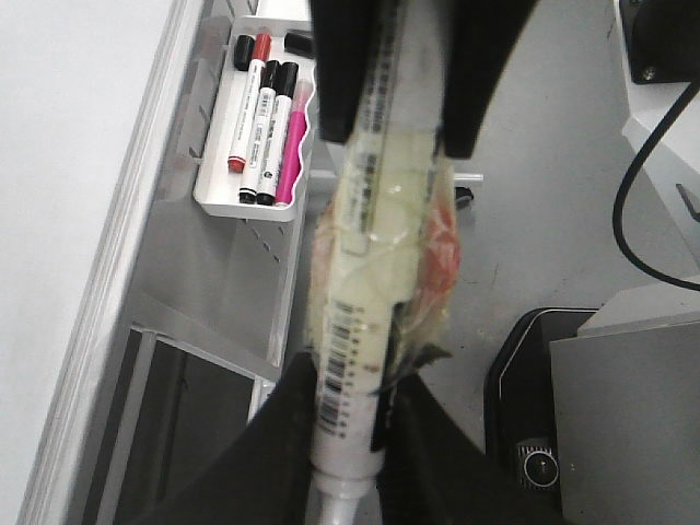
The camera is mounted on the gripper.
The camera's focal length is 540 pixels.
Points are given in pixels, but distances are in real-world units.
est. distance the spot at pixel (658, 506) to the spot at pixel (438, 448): 60.7 cm
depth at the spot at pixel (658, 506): 54.9 cm
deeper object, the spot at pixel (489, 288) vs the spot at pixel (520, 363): The spot at pixel (489, 288)
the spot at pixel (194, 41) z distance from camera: 33.2 cm
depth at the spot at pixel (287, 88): 48.3 cm
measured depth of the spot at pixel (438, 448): 7.8 cm
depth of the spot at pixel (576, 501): 72.0 cm
